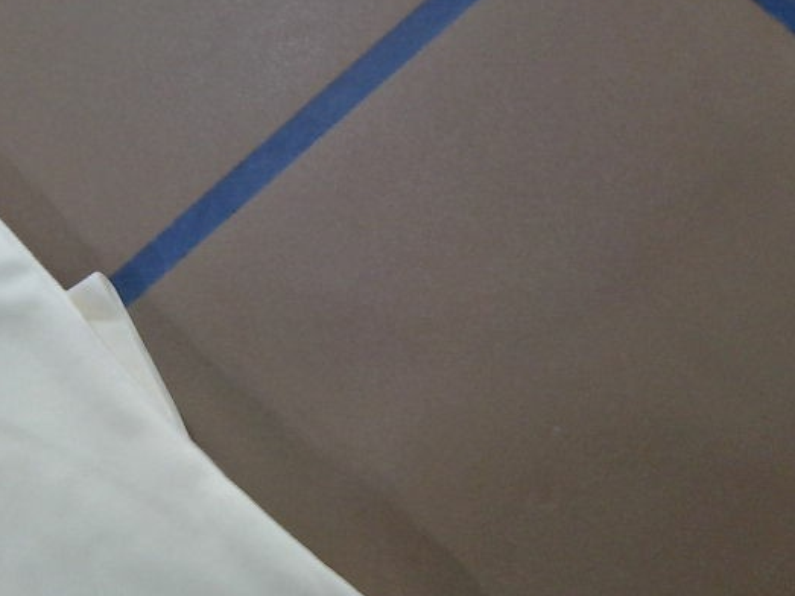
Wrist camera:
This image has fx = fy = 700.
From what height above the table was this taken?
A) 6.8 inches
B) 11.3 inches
A
